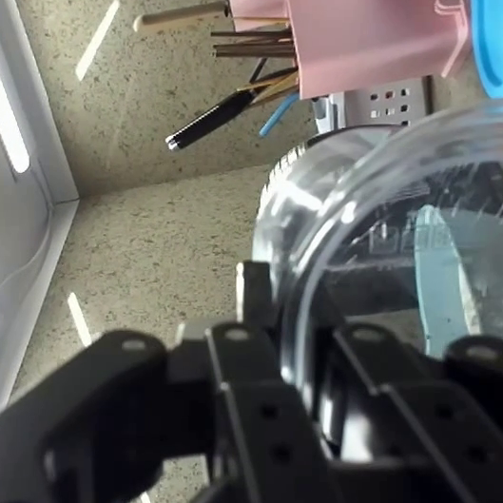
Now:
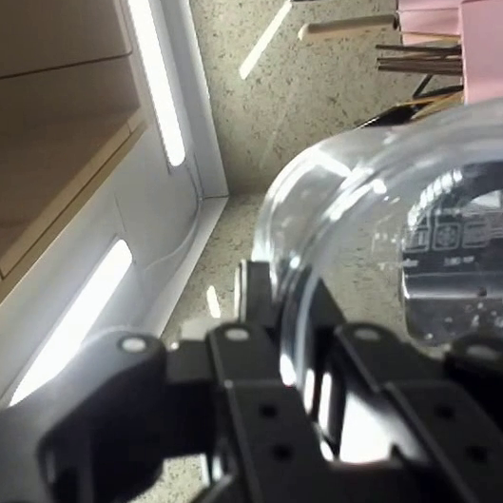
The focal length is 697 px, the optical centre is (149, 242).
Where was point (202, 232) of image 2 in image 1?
[56, 239]
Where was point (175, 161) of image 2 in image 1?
[20, 167]
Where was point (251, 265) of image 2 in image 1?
moved
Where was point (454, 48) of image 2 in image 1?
[285, 31]
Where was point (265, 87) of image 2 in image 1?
[104, 84]
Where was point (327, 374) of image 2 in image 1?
moved
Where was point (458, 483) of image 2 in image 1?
on the gripper
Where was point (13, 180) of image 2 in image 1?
out of view
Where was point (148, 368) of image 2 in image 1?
on the gripper
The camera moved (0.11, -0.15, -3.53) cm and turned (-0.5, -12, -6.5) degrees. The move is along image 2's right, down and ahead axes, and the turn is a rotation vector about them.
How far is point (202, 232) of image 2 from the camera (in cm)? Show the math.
Match in image 1: (56, 239)
Lens distortion: small
Without the rotation = (56, 239) rotated by (0.5, 12, 6.5) degrees = (204, 231)
Shift in x = 204 − 202 = 2 px, too small to triangulate
Depth ≈ 119.7 cm
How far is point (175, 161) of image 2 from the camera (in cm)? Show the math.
Match in image 1: (20, 167)
Lens distortion: small
Without the rotation = (20, 167) rotated by (0.5, 12, 6.5) degrees = (177, 156)
Shift in y = 156 − 161 = -5 px, too small to triangulate
Depth ≈ 117.4 cm
